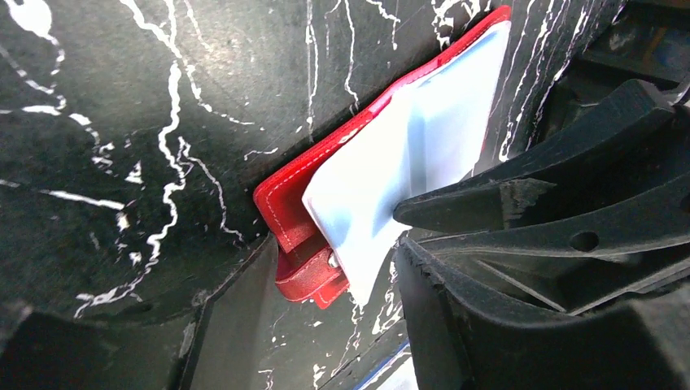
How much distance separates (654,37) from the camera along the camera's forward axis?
1.013 ft

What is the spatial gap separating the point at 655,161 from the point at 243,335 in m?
0.165

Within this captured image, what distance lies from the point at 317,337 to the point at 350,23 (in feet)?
0.618

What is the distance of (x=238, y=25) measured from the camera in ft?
0.314

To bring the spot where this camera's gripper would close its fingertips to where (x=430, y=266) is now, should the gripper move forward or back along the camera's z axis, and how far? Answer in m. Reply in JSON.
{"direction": "back", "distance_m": 0.044}

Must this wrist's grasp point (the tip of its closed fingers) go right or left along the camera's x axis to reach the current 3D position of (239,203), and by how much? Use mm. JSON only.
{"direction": "left", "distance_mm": 34}

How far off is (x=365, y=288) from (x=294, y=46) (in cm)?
14.3

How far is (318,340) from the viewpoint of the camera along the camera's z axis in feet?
0.772

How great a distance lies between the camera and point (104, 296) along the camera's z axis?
109 millimetres

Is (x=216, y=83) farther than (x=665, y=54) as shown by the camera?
No

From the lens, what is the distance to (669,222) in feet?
0.373

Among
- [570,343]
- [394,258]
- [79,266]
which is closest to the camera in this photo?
[570,343]

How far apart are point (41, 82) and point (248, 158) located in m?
0.058

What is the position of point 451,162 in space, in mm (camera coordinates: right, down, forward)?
(67, -21, 210)

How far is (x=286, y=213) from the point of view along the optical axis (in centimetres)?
13.9

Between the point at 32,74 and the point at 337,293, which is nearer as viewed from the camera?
the point at 32,74

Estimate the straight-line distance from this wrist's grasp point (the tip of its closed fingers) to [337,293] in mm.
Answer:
52

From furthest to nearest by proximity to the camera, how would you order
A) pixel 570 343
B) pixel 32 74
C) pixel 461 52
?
pixel 461 52, pixel 32 74, pixel 570 343

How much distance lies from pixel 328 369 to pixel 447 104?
216mm

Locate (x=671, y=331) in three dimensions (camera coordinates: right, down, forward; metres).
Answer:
(0.030, 0.012, 0.032)

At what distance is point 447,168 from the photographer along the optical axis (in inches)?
8.31

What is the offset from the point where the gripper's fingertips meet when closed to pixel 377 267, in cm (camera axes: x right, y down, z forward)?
(2.5, 2.3, 5.7)

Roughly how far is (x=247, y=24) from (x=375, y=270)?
0.149 m

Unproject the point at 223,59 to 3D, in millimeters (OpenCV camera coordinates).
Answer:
(-32, -39, 97)

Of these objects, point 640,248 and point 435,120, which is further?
point 435,120

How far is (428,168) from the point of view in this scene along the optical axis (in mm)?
196

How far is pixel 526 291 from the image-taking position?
0.524ft
